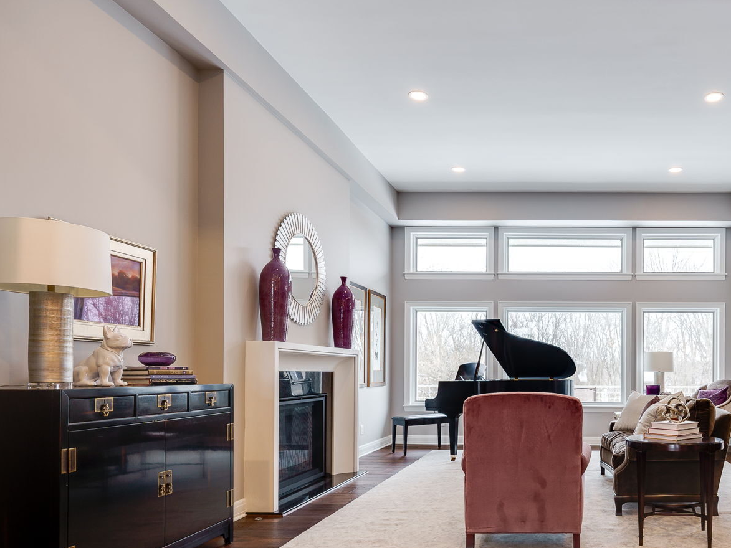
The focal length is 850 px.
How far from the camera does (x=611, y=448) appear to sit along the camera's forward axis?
664 centimetres

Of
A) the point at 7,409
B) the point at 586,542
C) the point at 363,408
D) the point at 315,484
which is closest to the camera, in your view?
the point at 7,409

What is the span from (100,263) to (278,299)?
8.42ft

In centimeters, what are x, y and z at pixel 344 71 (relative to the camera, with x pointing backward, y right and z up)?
(-651, -16, 156)

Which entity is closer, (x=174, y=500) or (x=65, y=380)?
(x=65, y=380)

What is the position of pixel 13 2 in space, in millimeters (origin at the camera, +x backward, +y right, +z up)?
(-3514, -1475, 1137)

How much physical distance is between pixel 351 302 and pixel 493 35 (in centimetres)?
294

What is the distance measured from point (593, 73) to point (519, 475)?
3.44m

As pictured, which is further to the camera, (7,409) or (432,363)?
(432,363)

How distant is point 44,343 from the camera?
10.7 feet

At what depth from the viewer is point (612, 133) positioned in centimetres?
826

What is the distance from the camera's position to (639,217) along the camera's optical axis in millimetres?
11046

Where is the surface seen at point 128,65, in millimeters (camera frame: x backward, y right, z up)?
(-4482, -1266, 1111)

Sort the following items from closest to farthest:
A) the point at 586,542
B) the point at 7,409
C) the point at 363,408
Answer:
the point at 7,409 < the point at 586,542 < the point at 363,408

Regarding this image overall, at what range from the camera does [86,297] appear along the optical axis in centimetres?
392

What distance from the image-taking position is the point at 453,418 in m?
9.31

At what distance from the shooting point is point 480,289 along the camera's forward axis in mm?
11548

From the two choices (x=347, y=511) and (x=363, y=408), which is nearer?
(x=347, y=511)

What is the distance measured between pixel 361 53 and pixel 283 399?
262 cm

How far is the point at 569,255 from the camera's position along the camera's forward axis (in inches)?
456

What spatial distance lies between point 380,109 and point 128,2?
3440 millimetres

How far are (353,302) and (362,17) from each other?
122 inches

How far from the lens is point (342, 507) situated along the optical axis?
6.02 m
